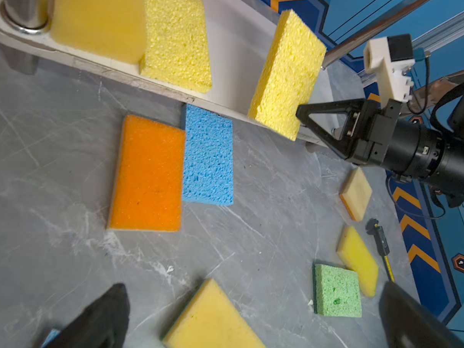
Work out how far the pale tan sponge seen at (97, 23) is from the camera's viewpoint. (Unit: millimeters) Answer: 215 mm or so.
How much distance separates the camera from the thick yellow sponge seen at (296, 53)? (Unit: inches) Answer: Estimated at 11.8 in.
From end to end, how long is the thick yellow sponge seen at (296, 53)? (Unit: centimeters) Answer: 12.0 cm, roughly.
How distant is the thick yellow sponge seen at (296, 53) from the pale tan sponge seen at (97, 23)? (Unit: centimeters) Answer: Roughly 19.9 cm in a straight line.
